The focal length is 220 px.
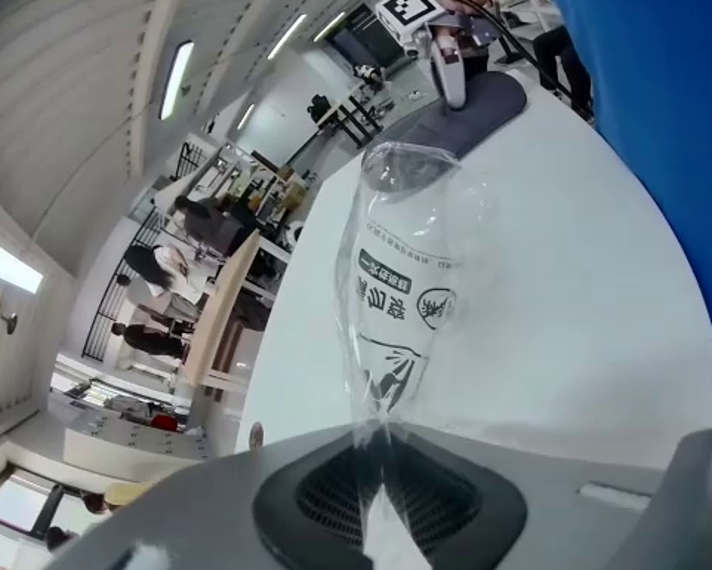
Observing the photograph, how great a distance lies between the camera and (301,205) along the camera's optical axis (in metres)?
4.215

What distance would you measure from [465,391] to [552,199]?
20.6cm

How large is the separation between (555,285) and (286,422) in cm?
36.1

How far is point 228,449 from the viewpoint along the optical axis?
2.029 meters

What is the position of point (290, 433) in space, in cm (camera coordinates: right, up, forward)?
(-9.4, -20.2, 26.4)

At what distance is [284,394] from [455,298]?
286 millimetres

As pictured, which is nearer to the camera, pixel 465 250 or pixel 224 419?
pixel 465 250

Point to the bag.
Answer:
(401, 282)

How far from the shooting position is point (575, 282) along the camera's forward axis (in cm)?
12.8

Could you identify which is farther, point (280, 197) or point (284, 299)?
point (280, 197)

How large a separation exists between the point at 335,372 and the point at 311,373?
0.051 metres

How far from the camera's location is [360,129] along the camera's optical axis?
334.1cm

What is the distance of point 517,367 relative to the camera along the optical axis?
0.132 meters

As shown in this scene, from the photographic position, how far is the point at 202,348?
1.111 m

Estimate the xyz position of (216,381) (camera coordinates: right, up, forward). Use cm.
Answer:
(-78.0, -50.7, 106.6)

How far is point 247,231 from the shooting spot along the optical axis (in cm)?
272.6

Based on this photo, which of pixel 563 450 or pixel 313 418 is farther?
pixel 313 418

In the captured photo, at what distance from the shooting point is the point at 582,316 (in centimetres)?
11.4
